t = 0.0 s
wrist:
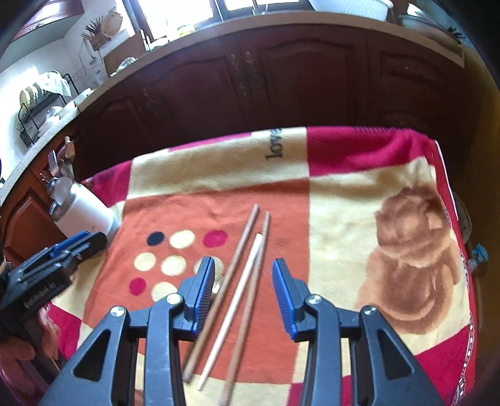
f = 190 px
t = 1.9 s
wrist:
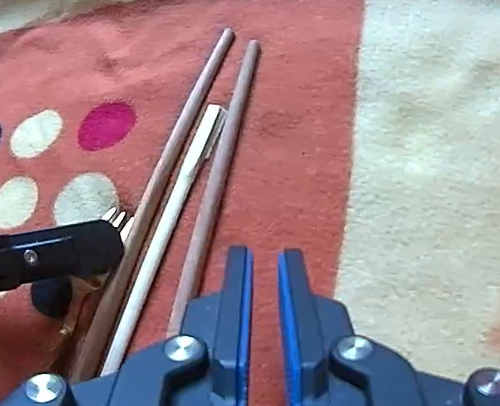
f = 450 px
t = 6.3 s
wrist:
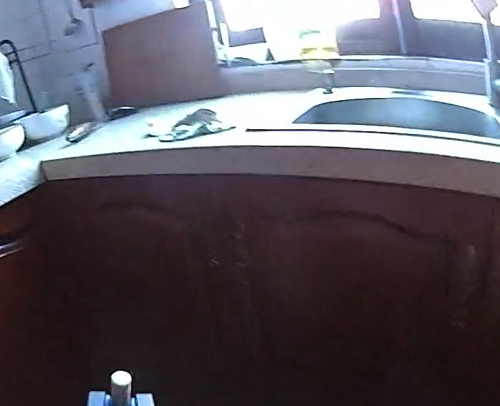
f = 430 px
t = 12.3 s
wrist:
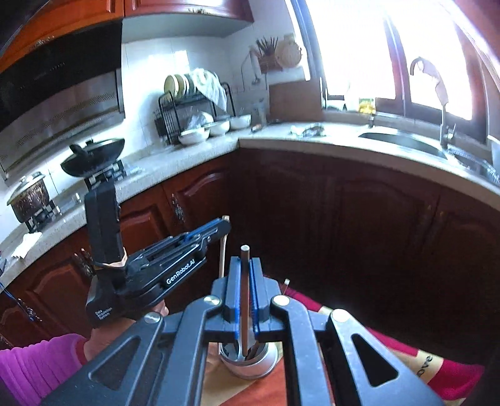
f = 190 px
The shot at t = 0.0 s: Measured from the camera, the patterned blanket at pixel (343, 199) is 23.3 centimeters away.
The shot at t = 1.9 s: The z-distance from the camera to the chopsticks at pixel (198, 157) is 18.1 centimeters.
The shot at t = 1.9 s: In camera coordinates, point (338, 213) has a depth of 15.5 centimeters.
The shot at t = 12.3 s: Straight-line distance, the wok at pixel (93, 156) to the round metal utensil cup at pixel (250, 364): 79.8 centimeters.
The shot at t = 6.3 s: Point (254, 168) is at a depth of 61.7 centimeters.
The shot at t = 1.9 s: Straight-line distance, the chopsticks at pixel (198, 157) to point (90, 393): 12.0 centimeters.
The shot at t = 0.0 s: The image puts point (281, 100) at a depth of 54.9 centimeters.
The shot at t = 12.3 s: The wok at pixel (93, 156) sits 54.7 centimeters from the camera.
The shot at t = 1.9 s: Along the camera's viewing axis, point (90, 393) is 7.5 centimeters out.
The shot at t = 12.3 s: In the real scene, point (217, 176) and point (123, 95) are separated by 73.3 centimeters, point to point.
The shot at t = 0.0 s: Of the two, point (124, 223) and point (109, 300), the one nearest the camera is point (109, 300).
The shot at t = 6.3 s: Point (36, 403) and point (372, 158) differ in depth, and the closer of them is point (372, 158).
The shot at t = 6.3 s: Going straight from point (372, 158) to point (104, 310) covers 68.8 centimeters.
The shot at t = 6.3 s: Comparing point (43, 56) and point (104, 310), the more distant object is point (43, 56).
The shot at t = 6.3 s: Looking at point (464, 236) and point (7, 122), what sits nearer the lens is point (464, 236).
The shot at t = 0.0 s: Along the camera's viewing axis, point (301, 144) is 26.2 centimeters out.
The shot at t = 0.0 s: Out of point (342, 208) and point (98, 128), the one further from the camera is point (98, 128).
